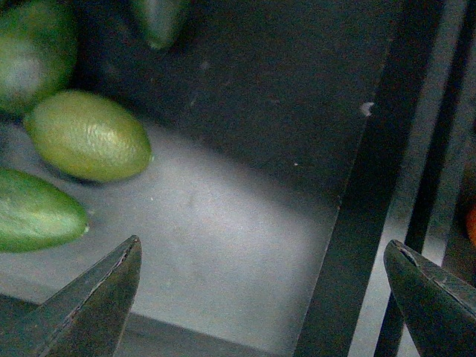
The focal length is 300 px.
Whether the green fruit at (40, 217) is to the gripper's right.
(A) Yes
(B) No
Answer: B
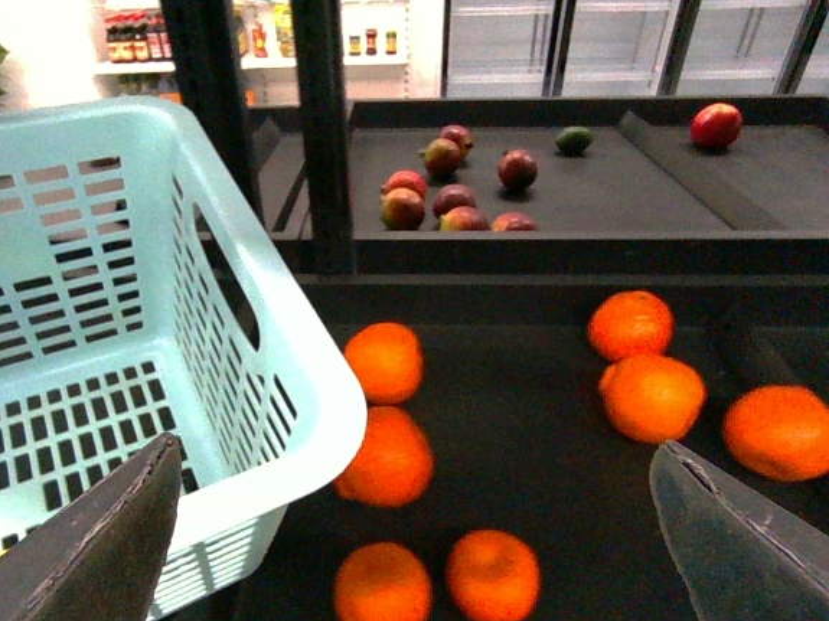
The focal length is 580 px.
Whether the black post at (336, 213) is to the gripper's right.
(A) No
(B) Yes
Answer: A
